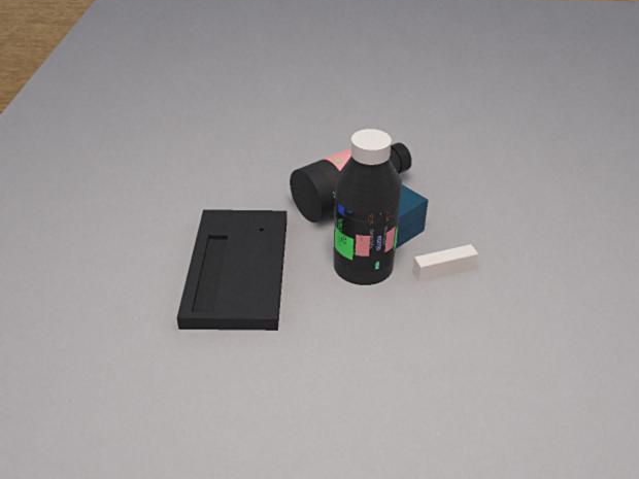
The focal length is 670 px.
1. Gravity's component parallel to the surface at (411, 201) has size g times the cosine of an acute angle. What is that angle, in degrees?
89
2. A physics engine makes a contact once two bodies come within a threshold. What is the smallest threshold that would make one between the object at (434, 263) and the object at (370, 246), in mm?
17
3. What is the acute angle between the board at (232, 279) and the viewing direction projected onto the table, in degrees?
0
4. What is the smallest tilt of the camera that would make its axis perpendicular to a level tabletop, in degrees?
50
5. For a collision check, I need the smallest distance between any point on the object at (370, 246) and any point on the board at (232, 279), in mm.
44
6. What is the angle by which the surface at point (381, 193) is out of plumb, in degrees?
28
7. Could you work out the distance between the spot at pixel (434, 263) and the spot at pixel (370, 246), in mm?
62
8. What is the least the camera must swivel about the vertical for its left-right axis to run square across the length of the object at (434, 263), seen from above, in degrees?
71
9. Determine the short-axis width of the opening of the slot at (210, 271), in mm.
18
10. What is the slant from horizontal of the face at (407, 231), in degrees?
90
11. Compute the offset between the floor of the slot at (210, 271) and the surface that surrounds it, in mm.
5
